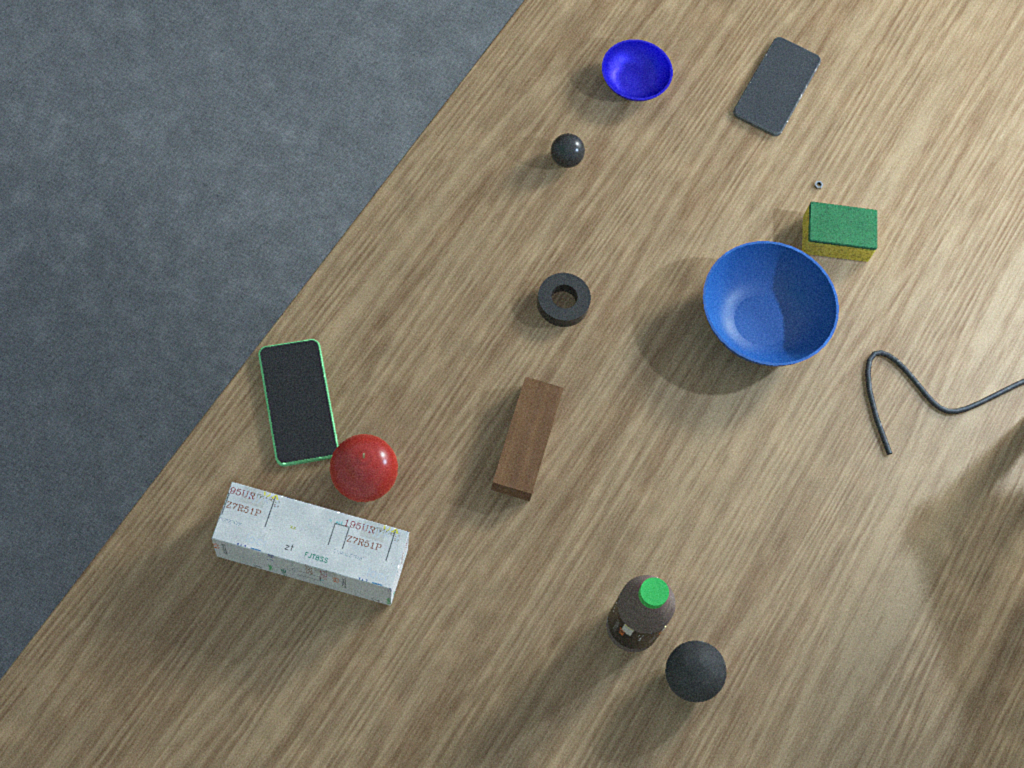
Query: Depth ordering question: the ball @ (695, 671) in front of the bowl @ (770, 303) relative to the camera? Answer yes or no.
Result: yes
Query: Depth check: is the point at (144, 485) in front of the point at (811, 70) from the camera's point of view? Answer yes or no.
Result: no
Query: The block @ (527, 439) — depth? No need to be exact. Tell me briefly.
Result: The depth is 1.8 metres.
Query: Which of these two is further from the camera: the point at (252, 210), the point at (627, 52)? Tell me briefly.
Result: I think the point at (252, 210).
